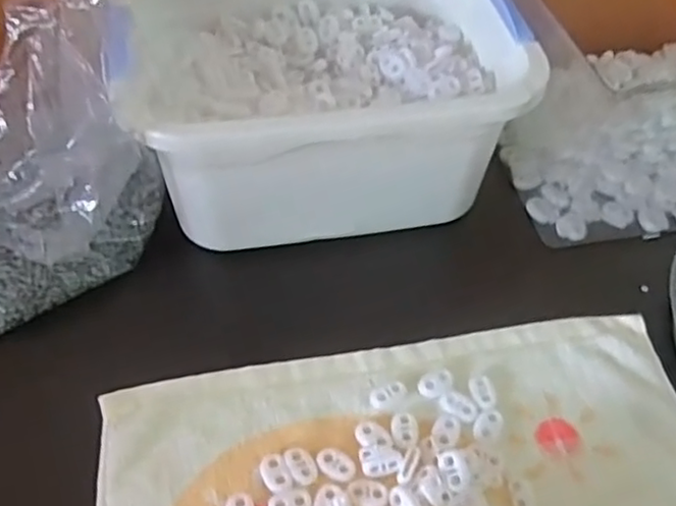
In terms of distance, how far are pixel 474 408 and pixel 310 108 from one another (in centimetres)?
20.3

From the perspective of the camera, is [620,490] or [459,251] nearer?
[620,490]

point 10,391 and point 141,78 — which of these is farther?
point 10,391

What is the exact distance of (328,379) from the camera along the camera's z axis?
39.6 centimetres

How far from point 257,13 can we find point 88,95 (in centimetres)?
16.2

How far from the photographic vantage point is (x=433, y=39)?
0.492 metres

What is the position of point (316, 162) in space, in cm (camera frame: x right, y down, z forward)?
(-1.3, -5.5, 41.8)

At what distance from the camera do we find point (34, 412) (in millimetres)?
559

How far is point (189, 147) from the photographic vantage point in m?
0.369

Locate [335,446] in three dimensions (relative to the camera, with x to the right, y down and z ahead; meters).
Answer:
(-0.001, 0.108, 0.366)

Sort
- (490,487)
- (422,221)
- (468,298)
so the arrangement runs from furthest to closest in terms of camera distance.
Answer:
(468,298)
(422,221)
(490,487)

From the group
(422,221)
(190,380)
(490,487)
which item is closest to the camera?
(490,487)

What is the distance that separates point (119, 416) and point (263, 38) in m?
0.283

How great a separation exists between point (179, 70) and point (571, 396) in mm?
323

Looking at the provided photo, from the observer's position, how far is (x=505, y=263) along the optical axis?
0.512m

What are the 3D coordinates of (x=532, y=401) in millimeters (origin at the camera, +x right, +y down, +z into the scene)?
(114, 87, 388)

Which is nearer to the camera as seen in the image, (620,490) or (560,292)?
(620,490)

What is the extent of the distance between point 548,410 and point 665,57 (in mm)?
354

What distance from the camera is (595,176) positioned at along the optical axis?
50.9cm

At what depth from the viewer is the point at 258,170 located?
409mm

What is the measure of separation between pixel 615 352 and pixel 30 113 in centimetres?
38.1

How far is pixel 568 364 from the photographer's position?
40.7 cm

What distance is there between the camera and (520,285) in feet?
1.665
